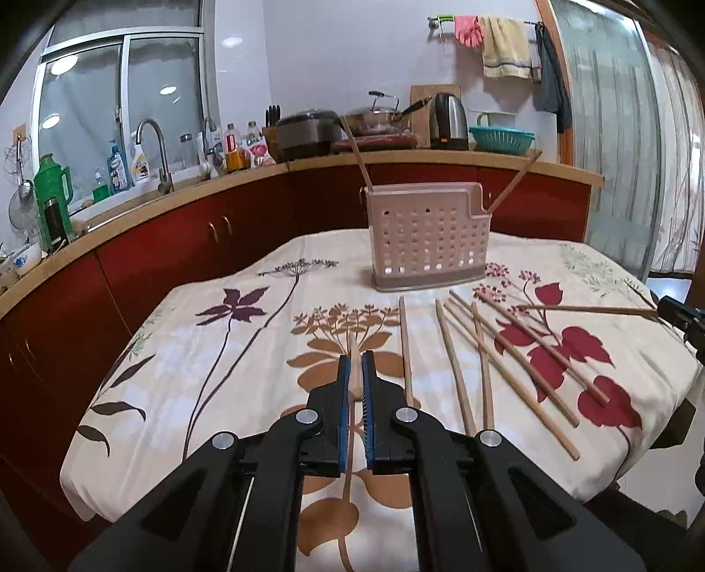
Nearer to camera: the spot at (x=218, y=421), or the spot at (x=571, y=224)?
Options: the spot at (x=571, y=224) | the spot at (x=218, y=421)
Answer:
the spot at (x=218, y=421)
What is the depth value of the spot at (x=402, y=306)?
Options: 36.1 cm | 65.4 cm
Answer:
36.1 cm
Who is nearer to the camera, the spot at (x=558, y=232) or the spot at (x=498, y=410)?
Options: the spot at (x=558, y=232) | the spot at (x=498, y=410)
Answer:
the spot at (x=498, y=410)
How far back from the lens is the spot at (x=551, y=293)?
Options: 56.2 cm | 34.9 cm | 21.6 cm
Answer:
34.9 cm
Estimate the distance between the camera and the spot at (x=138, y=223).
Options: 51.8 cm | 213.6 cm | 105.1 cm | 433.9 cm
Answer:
51.8 cm
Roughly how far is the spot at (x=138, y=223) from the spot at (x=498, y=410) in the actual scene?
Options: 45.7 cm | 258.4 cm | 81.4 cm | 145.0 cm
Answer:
81.4 cm
